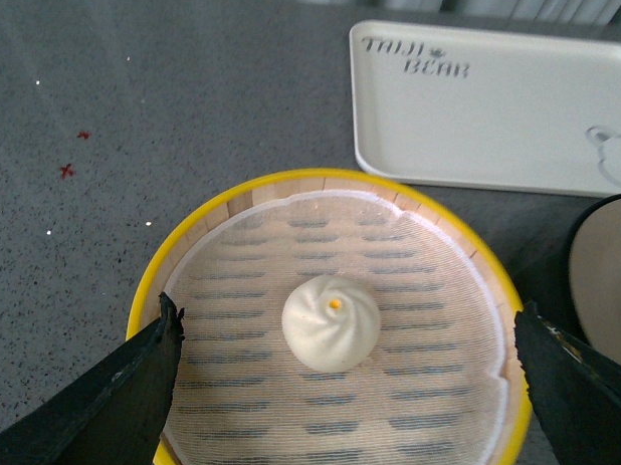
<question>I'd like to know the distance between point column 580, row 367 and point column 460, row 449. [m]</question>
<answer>0.158</answer>
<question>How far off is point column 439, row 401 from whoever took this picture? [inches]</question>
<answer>8.9</answer>
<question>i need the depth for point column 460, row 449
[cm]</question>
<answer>20.6</answer>
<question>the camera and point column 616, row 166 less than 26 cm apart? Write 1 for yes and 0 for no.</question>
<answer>0</answer>
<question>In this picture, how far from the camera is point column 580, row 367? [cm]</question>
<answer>7.7</answer>
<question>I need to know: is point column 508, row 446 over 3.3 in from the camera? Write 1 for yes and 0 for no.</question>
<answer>1</answer>
